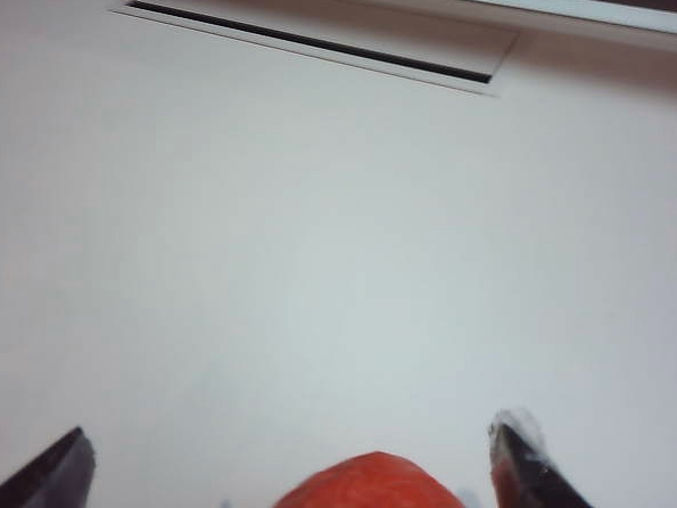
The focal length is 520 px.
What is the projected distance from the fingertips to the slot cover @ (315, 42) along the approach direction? 17.3 in.
